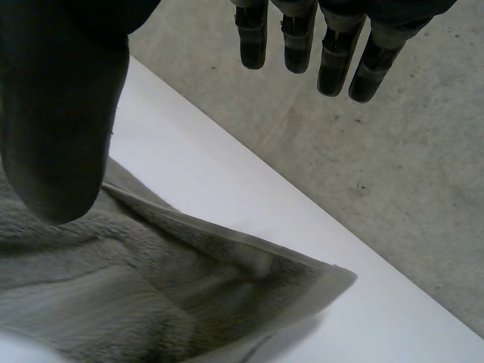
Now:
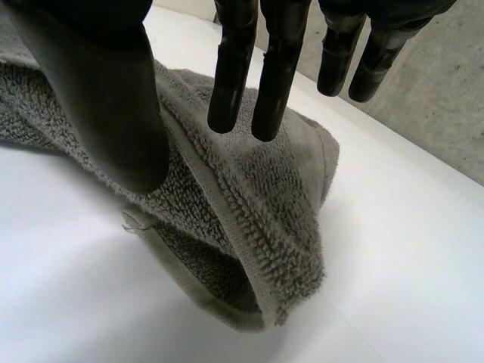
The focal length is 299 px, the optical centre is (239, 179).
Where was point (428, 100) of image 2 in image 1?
[312, 147]
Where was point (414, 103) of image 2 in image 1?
[299, 149]
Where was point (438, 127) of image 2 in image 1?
[320, 175]
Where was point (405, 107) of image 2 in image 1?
[292, 152]
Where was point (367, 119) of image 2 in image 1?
[255, 162]
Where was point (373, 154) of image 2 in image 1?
[245, 205]
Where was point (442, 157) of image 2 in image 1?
[324, 206]
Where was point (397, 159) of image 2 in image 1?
[273, 209]
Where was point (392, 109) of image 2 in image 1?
[281, 153]
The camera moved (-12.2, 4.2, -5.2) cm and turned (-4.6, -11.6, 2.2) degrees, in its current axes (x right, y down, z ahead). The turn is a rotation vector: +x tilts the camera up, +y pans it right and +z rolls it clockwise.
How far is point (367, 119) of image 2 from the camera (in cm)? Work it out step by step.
In image 1: (255, 162)
Lens distortion: small
Without the rotation = (255, 162) rotated by (4.6, 11.6, -2.2) degrees = (316, 135)
Shift in x = 316 - 367 = -51 px
Pixels from centre = 316 - 239 = 77 px
Depth = (focal length * move right - pixels from centre * move ahead) / shift = (299 * (-12.2) - 77 * (-5.2)) / (-51) = (-3647.8 - (-400.4)) / (-51) = -3247.4 / (-51) = 63.7 cm
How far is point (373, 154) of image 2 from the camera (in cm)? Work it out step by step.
In image 1: (245, 205)
Lens distortion: small
Without the rotation = (245, 205) rotated by (4.6, 11.6, -2.2) degrees = (307, 180)
Shift in x = 307 - 373 = -66 px
Pixels from centre = 307 - 239 = 68 px
Depth = (focal length * move right - pixels from centre * move ahead) / shift = (299 * (-12.2) - 68 * (-5.2)) / (-66) = (-3647.8 - (-353.6)) / (-66) = -3294.2 / (-66) = 49.9 cm
